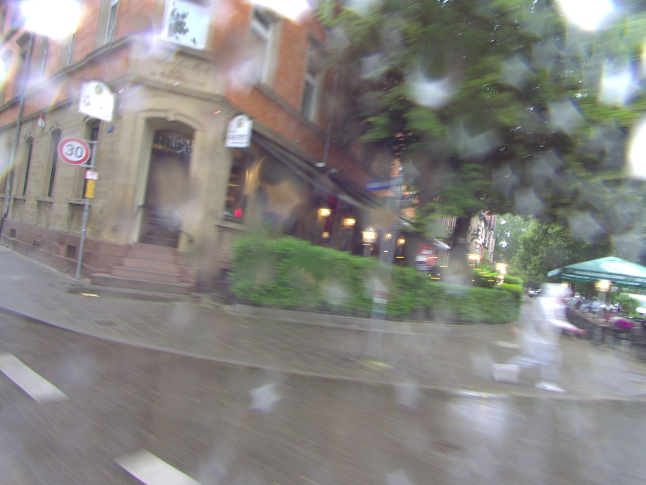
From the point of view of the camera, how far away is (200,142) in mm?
9672

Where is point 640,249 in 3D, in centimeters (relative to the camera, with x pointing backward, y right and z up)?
(-3069, 2568, -55)

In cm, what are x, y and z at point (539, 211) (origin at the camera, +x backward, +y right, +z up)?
(-1024, 575, 78)

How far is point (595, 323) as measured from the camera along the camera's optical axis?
43.5 ft

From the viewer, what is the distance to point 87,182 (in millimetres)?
9530

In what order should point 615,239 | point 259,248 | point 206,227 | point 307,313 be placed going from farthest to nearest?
point 615,239, point 206,227, point 307,313, point 259,248

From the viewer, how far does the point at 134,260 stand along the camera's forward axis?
958cm

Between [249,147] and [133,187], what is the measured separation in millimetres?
3019

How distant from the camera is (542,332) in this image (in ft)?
21.2

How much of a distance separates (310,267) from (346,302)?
3.60 feet

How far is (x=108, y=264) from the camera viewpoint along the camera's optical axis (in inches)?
369

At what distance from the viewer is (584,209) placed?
1025 centimetres

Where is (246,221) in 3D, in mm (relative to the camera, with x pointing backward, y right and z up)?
(-11258, -2116, 543)

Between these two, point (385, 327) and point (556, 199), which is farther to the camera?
point (556, 199)

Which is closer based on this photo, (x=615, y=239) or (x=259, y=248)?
(x=259, y=248)

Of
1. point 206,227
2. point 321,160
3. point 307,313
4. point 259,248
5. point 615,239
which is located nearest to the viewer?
point 259,248

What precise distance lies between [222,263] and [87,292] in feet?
9.81

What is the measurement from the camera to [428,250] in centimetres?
965

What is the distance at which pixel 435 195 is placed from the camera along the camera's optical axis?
9548 mm

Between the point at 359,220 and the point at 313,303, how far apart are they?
10613 mm

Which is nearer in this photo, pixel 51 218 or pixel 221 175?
pixel 221 175

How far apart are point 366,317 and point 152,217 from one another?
5.80 m

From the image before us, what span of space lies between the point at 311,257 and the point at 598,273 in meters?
12.5
